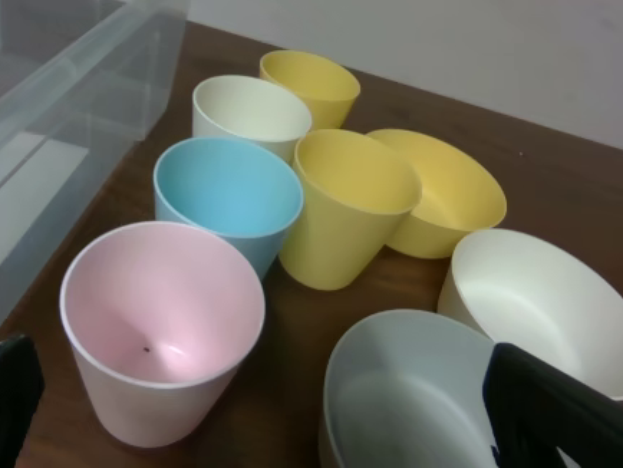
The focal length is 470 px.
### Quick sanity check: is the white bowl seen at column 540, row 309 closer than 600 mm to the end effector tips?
yes

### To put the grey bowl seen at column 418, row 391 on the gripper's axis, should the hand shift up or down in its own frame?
down

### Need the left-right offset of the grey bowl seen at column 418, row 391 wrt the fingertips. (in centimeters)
9 cm to the right

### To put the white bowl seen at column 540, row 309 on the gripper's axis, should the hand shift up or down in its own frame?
down

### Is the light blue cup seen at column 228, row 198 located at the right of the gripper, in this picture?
no

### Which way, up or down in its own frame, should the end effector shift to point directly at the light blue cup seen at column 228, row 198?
down

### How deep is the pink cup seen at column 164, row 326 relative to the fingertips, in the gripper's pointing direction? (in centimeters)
12 cm

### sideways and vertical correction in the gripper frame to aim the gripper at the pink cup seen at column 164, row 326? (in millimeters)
48 mm to the left and 85 mm down

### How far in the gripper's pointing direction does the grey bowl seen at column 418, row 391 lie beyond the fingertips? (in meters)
0.12 m

